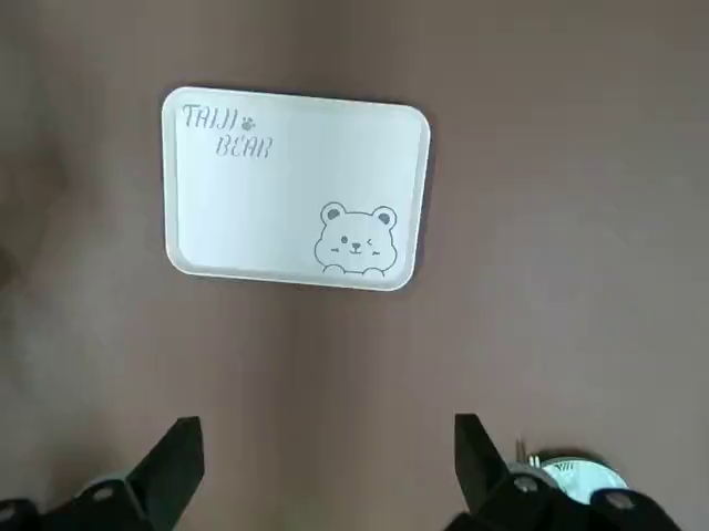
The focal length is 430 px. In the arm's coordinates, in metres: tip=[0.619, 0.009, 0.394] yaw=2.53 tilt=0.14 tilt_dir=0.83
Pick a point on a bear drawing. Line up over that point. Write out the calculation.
Bear drawing: pixel (356, 243)
Going straight down, the gripper lands at: (355, 233)
Error right in the image ≈ 0.001 m
Error up in the image ≈ -0.013 m
Image right, in the arm's axes = (cos(yaw), sin(yaw)) = (cos(2.53), sin(2.53)) = (-0.819, 0.574)
Image up, in the arm's axes = (-sin(yaw), cos(yaw)) = (-0.574, -0.819)
Move = error right * image right + error up * image up = 0.001 * (-0.819, 0.574) + (-0.013) * (-0.574, -0.819) = (0.007, 0.011) m
New position = tip + move = (0.619, 0.009) + (0.007, 0.011) = (0.626, 0.020) m
Distance to move = sqrt(0.007^2 + 0.011^2) = 0.013 m
Lined up before the move (within 0.02 m)? 0.013 < 0.02, so yes
